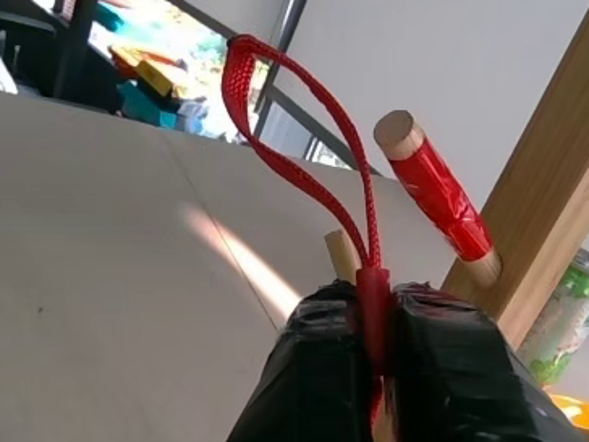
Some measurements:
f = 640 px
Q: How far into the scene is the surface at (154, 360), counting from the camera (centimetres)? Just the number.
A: 33.7
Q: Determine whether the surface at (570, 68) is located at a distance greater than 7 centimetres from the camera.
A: Yes.
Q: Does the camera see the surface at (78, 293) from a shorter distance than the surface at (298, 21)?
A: Yes.
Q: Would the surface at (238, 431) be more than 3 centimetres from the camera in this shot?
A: Yes.
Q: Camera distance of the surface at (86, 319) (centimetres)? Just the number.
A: 34.6
